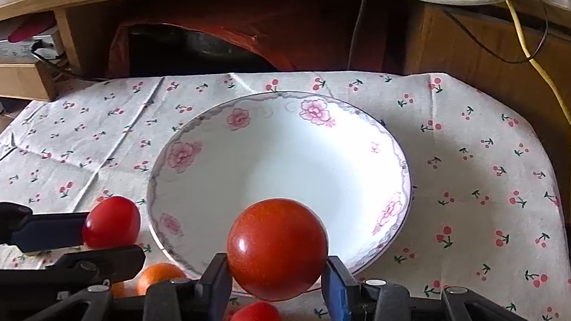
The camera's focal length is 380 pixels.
Which of the cherry-print cloth and the flowered white plate is at the front, depth-wise? Comparing the cherry-print cloth and the flowered white plate, the smaller distance from the camera belongs to the cherry-print cloth.
Which one's further back, the small red tomato seen at 113,223 or the large tomato seen at 276,241? When the small red tomato seen at 113,223 and the large tomato seen at 276,241 are compared by camera distance, the farther is the small red tomato.
Looking at the picture, what's the actual width of the large tomato seen at 276,241? No need to be exact. The large tomato seen at 276,241 is approximately 37 mm in width.
